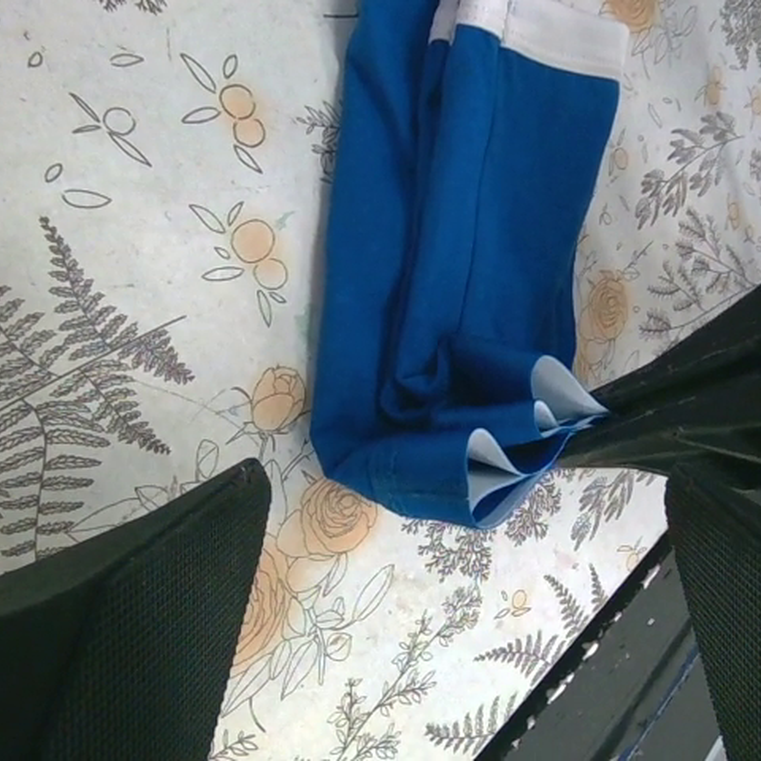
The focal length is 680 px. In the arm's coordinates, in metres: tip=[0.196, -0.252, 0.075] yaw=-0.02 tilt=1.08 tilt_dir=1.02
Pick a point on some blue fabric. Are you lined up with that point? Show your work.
Blue fabric: at (473, 126)
Going straight down, the gripper lands at: (321, 452)
Offset right in the image ~ 0.040 m
Offset up in the image ~ 0.098 m
Image right, in the arm's axes = (cos(yaw), sin(yaw)) = (cos(-0.02), sin(-0.02)) = (1.000, -0.020)
Image up, in the arm's axes = (-sin(yaw), cos(yaw)) = (0.020, 1.000)
Move = offset right * image right + offset up * image up = 0.040 * (1.000, -0.020) + 0.098 * (0.020, 1.000) = (0.042, 0.097) m
Goal = tip + move = (0.196, -0.252) + (0.042, 0.097) = (0.238, -0.155) m
Length of the move = sqrt(0.042**2 + 0.097**2) = 0.106 m
Lined up (within 0.02 m)? 0.106 >= 0.02, so no
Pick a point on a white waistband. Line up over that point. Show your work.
White waistband: at (566, 38)
Going straight down, the gripper lands at: (321, 452)
Offset right in the image ~ 0.082 m
Offset up in the image ~ 0.139 m
Image right, in the arm's axes = (cos(yaw), sin(yaw)) = (cos(-0.02), sin(-0.02)) = (1.000, -0.020)
Image up, in the arm's axes = (-sin(yaw), cos(yaw)) = (0.020, 1.000)
Move = offset right * image right + offset up * image up = 0.082 * (1.000, -0.020) + 0.139 * (0.020, 1.000) = (0.085, 0.137) m
Goal = tip + move = (0.196, -0.252) + (0.085, 0.137) = (0.281, -0.115) m
Length of the move = sqrt(0.085**2 + 0.137**2) = 0.161 m
Lined up to begin with (within 0.02 m)? 0.161 >= 0.02, so no
